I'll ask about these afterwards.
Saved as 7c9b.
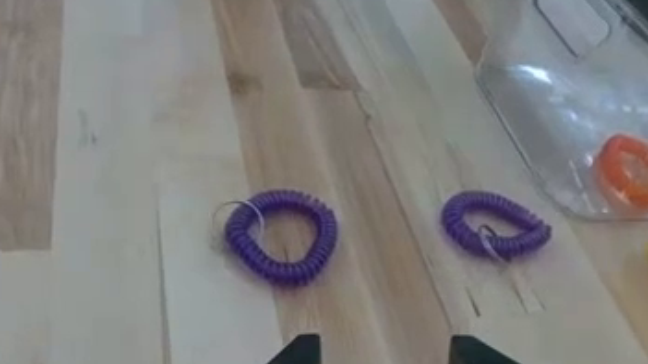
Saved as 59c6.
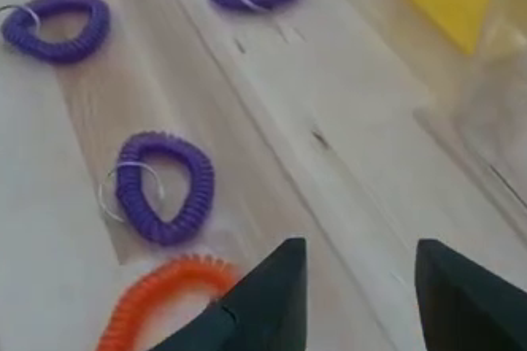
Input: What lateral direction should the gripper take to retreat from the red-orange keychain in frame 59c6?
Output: Right.
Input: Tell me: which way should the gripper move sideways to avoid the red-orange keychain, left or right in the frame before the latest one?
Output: Left.
